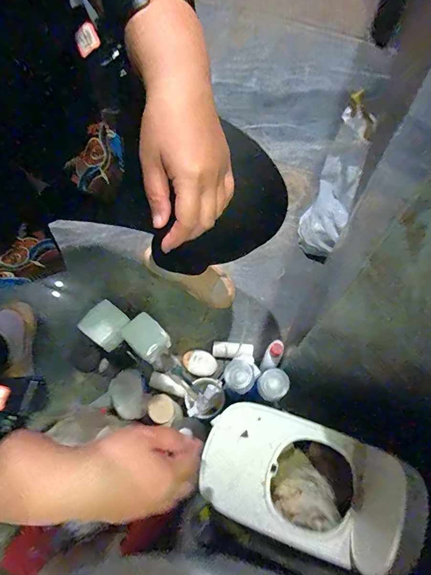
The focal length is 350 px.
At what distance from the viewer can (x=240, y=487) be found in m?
0.468

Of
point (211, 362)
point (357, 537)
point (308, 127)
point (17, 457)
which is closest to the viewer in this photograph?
point (17, 457)

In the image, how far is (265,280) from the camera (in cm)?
92.3

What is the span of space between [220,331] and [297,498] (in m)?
0.417

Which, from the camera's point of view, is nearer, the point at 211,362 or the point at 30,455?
the point at 30,455

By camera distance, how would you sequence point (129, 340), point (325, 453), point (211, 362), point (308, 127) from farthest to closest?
point (308, 127) → point (211, 362) → point (129, 340) → point (325, 453)

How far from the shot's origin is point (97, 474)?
0.272 metres

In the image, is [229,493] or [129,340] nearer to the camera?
[229,493]

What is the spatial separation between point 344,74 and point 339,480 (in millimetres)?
1124

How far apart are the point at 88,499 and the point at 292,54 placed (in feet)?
4.397

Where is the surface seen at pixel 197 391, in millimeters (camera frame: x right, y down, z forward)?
(-38, 220, 734)

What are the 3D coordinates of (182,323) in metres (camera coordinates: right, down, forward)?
(-0.082, 0.095, 0.905)

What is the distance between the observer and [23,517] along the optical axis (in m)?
0.253

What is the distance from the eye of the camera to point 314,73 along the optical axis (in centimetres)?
116.7

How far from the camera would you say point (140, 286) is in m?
0.932

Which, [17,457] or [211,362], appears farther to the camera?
[211,362]

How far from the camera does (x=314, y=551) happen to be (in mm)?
431

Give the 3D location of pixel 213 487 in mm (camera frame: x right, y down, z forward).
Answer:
(-3, 277, 466)

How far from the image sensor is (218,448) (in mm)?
489

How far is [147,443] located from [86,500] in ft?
0.204

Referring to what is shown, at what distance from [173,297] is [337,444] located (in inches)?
21.62

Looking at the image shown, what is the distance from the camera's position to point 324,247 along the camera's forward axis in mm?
887

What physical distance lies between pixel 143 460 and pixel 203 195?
0.230 meters
